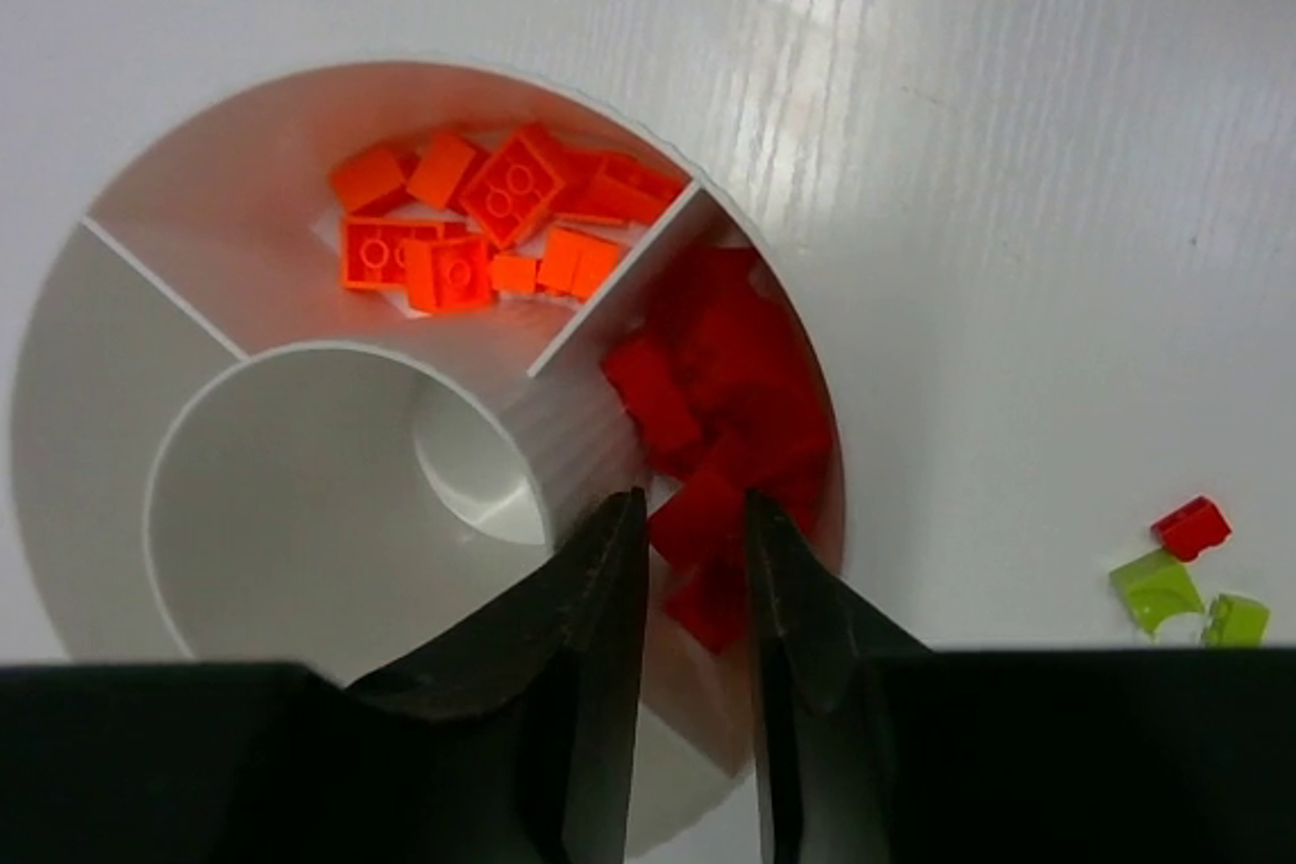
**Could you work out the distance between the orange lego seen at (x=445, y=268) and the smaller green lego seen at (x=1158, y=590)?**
20 cm

